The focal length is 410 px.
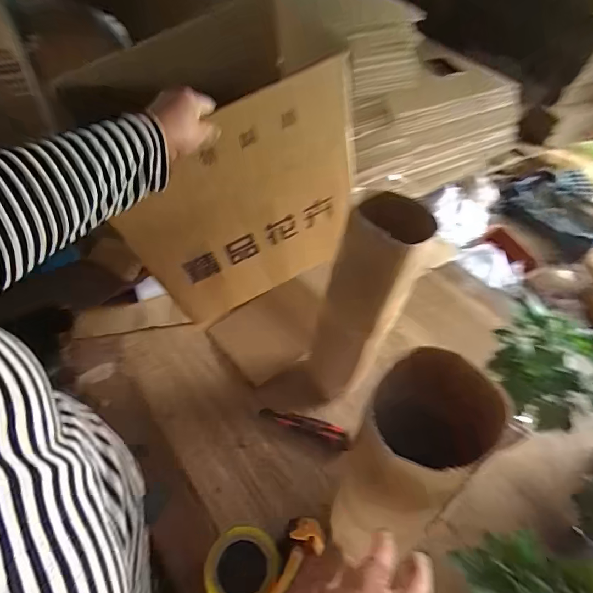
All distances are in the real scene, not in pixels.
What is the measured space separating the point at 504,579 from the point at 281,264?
0.585m

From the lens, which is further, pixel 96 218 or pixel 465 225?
pixel 465 225

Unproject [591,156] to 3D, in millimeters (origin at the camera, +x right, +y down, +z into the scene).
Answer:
(1687, -802, 2339)

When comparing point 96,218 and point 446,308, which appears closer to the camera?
point 96,218

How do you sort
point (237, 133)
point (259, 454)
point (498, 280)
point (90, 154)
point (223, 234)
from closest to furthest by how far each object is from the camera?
point (90, 154) < point (237, 133) < point (223, 234) < point (259, 454) < point (498, 280)

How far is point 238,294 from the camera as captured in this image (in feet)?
2.661

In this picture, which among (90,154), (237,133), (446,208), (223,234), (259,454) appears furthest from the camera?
(446,208)

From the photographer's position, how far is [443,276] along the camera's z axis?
3.400 feet

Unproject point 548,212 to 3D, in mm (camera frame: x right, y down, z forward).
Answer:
(1241, -416, 2017)

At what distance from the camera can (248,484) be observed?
27.45 inches

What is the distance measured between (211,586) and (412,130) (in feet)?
4.071

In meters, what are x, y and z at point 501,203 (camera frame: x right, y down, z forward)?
(1.032, -0.465, 2.058)

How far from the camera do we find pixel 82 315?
92.8 cm

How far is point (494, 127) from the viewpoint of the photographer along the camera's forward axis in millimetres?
1482

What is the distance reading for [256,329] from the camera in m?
0.874

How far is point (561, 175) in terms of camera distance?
94.94 inches

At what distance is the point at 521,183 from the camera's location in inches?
82.89

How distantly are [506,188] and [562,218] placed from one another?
31.4 centimetres

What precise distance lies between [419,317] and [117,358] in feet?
2.292

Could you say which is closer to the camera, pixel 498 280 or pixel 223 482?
pixel 223 482

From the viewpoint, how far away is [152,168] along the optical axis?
1.526 feet

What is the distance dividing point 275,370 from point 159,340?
0.859 feet

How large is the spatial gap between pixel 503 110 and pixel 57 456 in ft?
5.534
